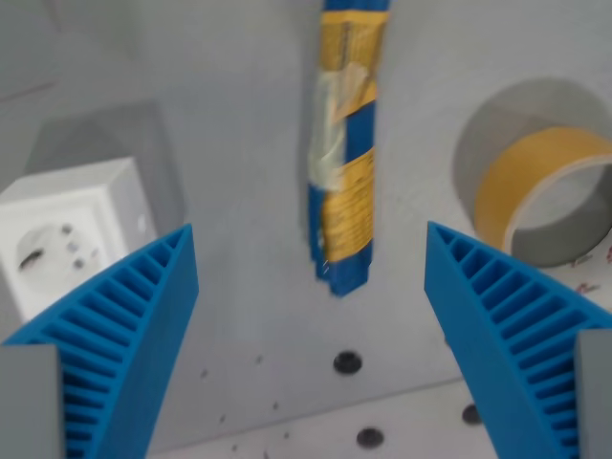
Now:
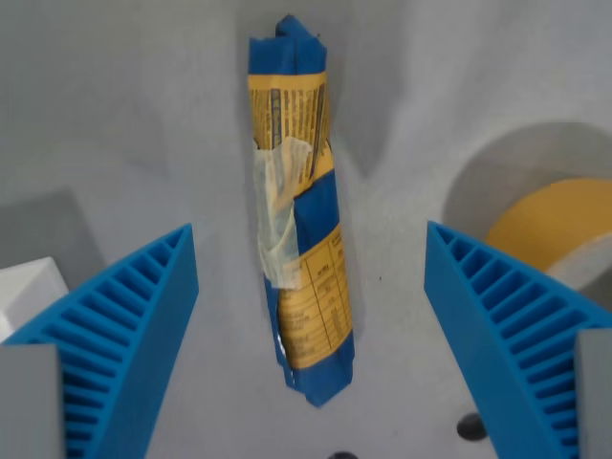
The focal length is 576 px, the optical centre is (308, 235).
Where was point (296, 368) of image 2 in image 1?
[329, 260]
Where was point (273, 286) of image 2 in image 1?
[319, 188]
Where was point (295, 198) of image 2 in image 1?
[346, 116]
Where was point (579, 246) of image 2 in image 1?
[566, 171]
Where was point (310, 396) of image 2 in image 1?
[335, 286]
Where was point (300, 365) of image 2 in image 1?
[332, 258]
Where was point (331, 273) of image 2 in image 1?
[364, 185]
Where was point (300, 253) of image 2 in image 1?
[344, 163]
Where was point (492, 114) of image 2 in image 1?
[506, 67]
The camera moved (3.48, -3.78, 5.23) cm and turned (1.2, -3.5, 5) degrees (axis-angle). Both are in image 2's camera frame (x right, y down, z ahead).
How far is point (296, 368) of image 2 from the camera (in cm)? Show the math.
Match in image 1: (329, 260)
Lens distortion: small
Corrected for the turn = (329, 260) rotated by (-1.2, 3.5, -5) degrees = (367, 269)
Disparity in y = 269 - 368 = -99 px
Pixels from centre = 269 - 235 = 34 px
Depth = (focal length × move down - pixels from centre × move ahead) / disparity = (576 × (-3.78) - 34 × 5.23) / (-99) = (-2177.28 - 177.82) / (-99) = -2355.1 / (-99) = 23.8 cm
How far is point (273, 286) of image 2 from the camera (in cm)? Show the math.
Match in image 1: (319, 188)
Lens distortion: small
Corrected for the turn = (319, 188) rotated by (-1.2, 3.5, -5) degrees = (351, 198)
Disparity in y = 198 - 286 = -88 px
Pixels from centre = 198 - 235 = -37 px
Depth = (focal length × move down - pixels from centre × move ahead) / disparity = (576 × (-3.78) - (-37) × 5.23) / (-88) = (-2177.28 - (-193.51)) / (-88) = -1983.77 / (-88) = 22.5 cm
